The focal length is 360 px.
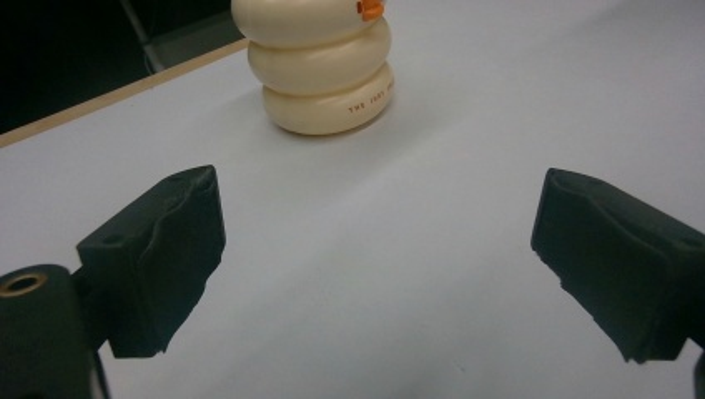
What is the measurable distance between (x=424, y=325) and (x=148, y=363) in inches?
4.78

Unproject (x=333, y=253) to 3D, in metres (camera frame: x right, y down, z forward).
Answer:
(-0.010, 0.028, 0.187)

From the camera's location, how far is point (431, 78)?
0.308 m

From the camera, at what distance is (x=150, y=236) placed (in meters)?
0.068

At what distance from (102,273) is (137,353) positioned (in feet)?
0.058

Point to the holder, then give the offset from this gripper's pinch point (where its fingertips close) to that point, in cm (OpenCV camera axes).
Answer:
(323, 73), offset (-2.8, -8.2, 11.7)

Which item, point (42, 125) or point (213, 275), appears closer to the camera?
point (213, 275)

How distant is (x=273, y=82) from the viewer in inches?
9.45

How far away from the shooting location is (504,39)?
1.131ft

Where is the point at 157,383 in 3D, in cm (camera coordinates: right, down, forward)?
(-8.2, 7.7, 15.0)

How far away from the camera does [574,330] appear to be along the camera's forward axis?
0.142 m

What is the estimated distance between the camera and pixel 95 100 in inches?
16.91

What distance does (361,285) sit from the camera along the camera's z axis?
0.171m

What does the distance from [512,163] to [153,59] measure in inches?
66.04

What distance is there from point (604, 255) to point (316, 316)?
119mm

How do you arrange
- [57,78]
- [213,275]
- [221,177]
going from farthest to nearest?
[57,78] > [221,177] > [213,275]

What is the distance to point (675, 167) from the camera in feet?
0.644

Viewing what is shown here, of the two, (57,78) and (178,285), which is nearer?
(178,285)
